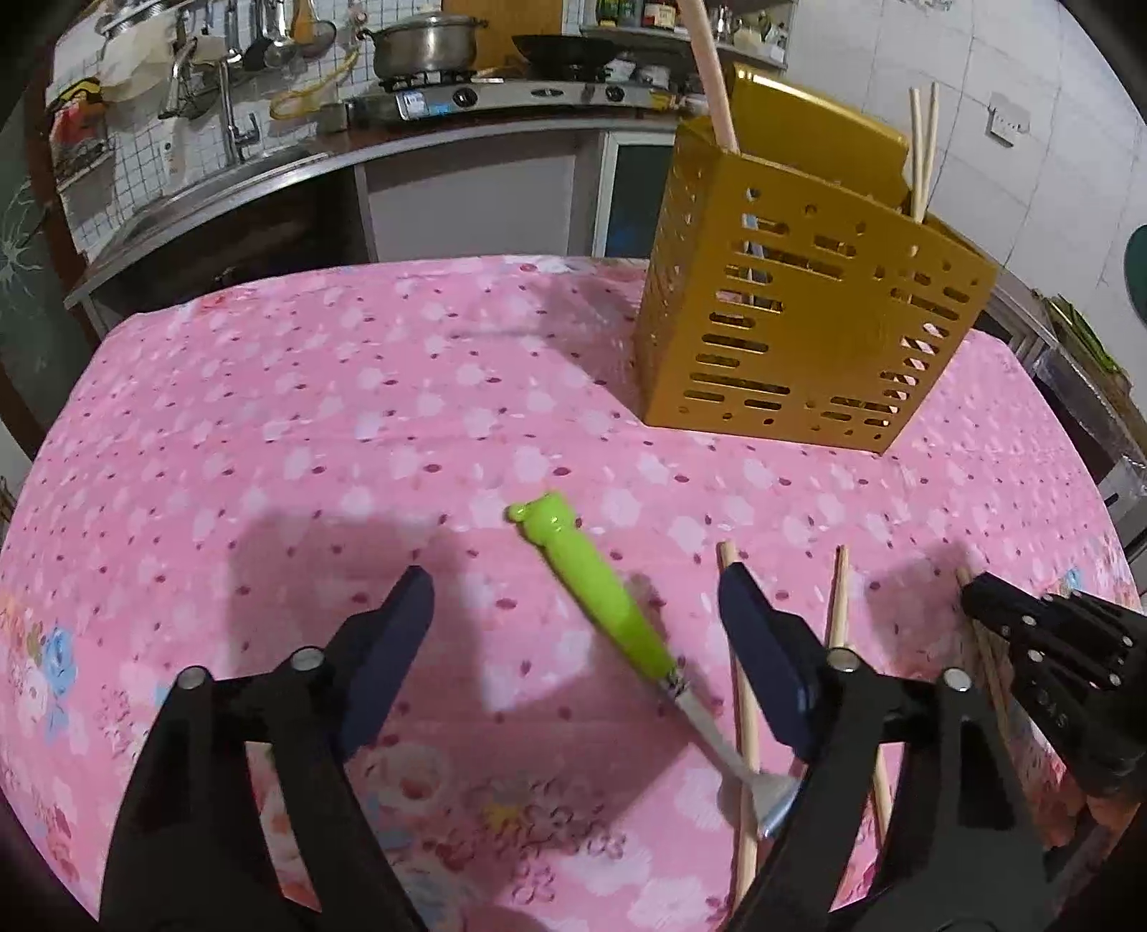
<question>What depth would a depth sensor at the camera report for the yellow basket near x=802, y=312?</question>
<answer>6.0 inches</answer>
<question>the green handle near x=547, y=519, width</question>
<answer>0.6 inches</answer>
<question>Depth of the green handle near x=547, y=519 from the viewer?</question>
<answer>6.2 inches</answer>
